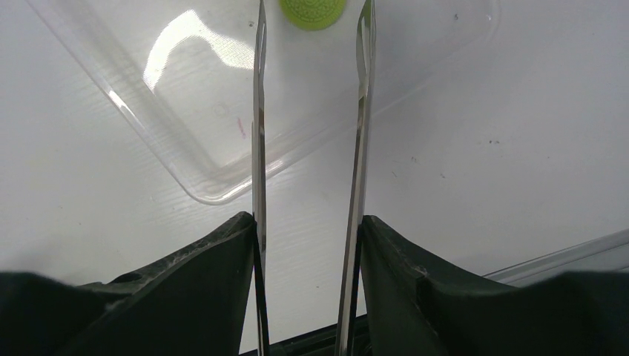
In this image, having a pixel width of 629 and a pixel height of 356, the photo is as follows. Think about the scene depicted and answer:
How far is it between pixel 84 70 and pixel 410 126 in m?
0.236

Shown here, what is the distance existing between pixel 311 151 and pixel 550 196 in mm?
212

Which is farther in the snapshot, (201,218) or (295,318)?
(295,318)

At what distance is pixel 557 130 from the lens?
251 millimetres

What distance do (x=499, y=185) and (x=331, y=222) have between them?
5.72 inches

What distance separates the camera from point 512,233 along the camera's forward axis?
0.941ft

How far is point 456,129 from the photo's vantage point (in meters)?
0.247

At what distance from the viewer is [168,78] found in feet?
0.731

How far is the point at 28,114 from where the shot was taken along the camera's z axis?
227mm

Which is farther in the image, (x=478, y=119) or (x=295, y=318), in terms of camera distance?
(x=295, y=318)

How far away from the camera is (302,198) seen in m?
0.263

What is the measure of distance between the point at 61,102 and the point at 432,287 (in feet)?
0.884

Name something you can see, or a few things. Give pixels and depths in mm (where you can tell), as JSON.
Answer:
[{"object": "green pastry", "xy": [311, 9]}, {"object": "tray", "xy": [148, 126], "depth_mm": 234}]

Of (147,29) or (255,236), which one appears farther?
(147,29)

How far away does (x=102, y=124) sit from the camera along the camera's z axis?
9.13 inches

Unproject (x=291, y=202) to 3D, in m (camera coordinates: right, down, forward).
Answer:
(-0.017, 0.021, 0.264)

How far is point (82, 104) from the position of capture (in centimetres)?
22.6

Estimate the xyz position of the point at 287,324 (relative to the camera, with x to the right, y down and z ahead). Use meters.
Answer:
(-0.024, 0.146, 0.314)
